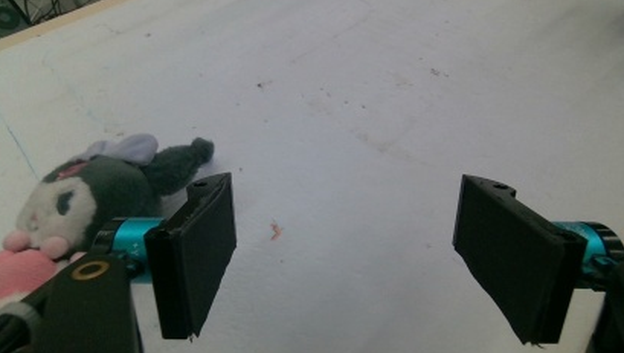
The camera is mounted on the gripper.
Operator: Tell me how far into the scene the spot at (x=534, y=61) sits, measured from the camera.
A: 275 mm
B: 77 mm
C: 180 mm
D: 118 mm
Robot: A
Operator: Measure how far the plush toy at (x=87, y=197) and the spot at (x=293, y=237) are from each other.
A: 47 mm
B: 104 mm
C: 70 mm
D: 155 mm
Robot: B
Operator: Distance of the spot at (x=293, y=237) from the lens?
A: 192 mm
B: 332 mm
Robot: A
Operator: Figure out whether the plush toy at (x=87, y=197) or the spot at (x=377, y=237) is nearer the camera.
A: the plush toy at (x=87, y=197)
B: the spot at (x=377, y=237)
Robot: A
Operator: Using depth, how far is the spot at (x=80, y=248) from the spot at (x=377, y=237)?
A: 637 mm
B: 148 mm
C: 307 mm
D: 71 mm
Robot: B
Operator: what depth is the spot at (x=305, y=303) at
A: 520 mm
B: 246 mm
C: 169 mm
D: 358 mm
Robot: C
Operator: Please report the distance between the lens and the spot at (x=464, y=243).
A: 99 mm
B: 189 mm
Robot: A
